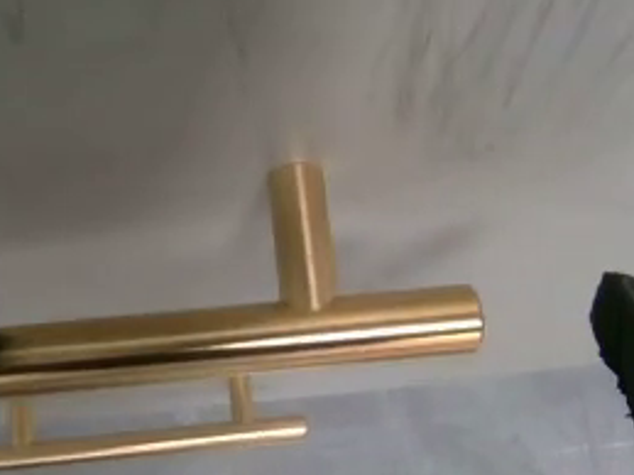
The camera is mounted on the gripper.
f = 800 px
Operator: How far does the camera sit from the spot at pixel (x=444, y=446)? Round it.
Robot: Depth: 56 cm.
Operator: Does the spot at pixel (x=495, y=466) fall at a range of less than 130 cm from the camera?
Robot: Yes.
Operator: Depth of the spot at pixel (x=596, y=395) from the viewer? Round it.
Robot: About 58 cm from the camera.
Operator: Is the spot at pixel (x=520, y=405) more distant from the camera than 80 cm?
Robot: No.
